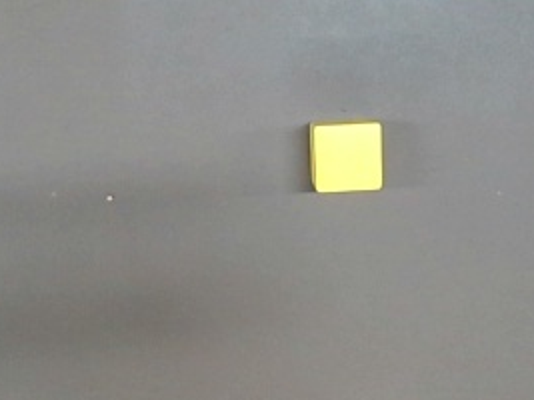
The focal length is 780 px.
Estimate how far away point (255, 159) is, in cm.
62.0
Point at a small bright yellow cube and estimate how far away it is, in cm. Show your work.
Location: (347, 151)
Opposite edges: (311, 158), (383, 158)
Apparent size = 383 − 311 = 72 px
Real size ≈ 5.3 cm
Distance = focal length × real size ÷ apparent size = 780 × 5.3 ÷ 72 = 57.4 cm
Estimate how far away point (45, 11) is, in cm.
59.7
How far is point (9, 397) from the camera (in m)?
0.66
